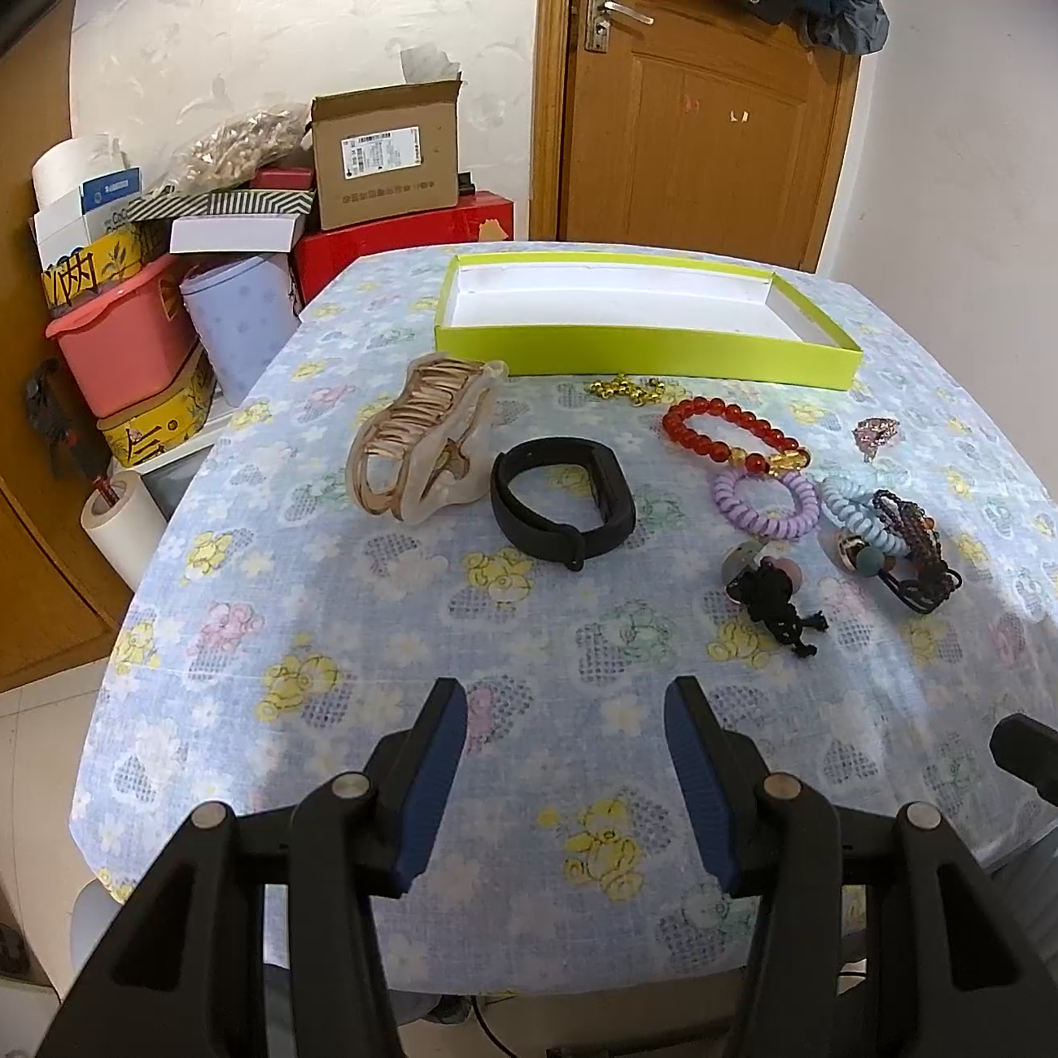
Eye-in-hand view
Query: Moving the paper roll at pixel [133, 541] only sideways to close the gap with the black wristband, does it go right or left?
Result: Right.
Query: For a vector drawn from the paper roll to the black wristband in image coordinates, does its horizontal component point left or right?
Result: Right.
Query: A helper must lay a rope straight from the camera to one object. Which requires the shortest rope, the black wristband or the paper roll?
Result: The black wristband.
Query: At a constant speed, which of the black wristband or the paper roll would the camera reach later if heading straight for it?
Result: The paper roll.
